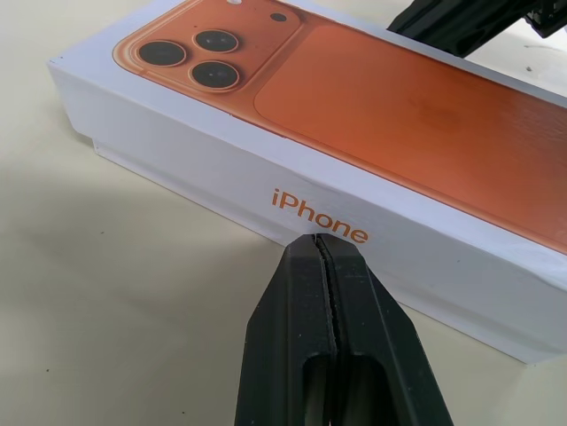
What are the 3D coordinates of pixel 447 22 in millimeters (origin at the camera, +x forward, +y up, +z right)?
(142, 78, 67)

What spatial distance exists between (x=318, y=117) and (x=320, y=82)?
0.02m

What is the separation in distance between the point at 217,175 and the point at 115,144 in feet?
0.13

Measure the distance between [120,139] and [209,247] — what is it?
45mm

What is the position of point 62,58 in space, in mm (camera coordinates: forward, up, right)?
(102, 46, -65)

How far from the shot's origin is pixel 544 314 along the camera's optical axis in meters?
0.09

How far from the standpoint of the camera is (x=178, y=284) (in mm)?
109

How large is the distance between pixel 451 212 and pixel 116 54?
0.10 meters

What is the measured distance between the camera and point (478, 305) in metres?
0.09

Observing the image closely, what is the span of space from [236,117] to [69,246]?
0.228 ft

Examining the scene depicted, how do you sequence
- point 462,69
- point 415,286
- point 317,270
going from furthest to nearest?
point 462,69 > point 415,286 > point 317,270

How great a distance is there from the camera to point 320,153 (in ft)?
0.30

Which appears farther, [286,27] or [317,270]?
[286,27]

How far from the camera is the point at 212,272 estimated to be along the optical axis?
113 mm

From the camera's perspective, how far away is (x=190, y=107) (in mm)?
95

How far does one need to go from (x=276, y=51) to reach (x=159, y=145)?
2.03 inches

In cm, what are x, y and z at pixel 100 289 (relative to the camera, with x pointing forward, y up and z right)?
(10.6, -2.3, -5.5)

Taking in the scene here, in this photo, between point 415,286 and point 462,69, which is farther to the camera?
point 462,69

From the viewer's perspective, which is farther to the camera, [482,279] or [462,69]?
[462,69]

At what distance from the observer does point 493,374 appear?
106 mm

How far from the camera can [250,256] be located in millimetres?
117

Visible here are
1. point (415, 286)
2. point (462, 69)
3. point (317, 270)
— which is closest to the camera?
point (317, 270)

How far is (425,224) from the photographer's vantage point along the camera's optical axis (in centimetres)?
8.1
